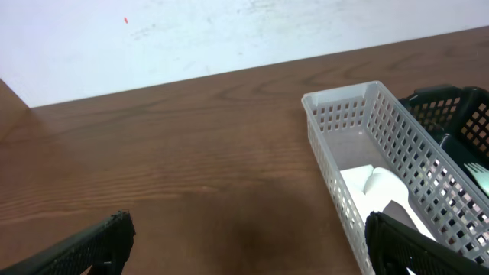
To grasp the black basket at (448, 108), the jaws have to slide right.
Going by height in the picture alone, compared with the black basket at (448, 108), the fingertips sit lower.
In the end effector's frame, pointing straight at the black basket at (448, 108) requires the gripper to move down.
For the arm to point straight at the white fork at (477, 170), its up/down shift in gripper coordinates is 11.9 centimetres down.
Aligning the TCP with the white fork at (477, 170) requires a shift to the right.
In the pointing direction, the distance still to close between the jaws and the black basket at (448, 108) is 27.6 centimetres.
